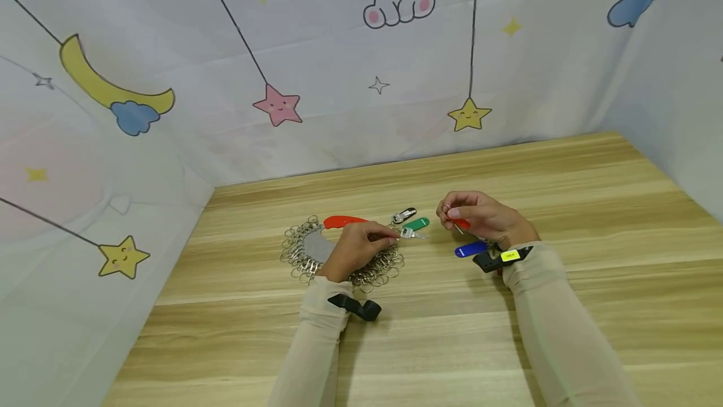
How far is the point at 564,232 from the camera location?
478 millimetres

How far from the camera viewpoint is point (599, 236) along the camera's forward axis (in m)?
0.46

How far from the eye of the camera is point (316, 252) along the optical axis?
1.800ft

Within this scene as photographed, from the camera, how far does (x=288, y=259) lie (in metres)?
0.55

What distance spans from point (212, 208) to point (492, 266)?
0.65 m

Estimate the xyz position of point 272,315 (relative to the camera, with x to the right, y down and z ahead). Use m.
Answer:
(-0.162, 0.216, 0.479)

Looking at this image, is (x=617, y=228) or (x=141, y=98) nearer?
(x=617, y=228)

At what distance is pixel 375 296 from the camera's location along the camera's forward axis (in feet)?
1.54

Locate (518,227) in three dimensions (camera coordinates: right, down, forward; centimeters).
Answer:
(23.4, 4.2, 42.4)

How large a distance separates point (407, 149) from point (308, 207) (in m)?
0.28

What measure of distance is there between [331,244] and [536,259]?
0.35m

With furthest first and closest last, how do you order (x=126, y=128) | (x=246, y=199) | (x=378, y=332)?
(x=246, y=199) → (x=126, y=128) → (x=378, y=332)

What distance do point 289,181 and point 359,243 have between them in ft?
1.17

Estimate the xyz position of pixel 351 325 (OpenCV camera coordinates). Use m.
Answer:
(-0.024, 0.218, 0.444)

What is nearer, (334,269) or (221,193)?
(334,269)

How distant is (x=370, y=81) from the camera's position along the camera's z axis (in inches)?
21.44

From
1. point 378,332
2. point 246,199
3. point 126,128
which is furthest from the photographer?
point 246,199

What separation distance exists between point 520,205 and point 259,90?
57.8 centimetres

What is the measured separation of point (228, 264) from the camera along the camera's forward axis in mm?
569

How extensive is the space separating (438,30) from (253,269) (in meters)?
0.59

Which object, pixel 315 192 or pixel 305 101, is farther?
pixel 315 192

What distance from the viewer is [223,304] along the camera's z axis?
508 mm

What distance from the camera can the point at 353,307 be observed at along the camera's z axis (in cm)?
40.3
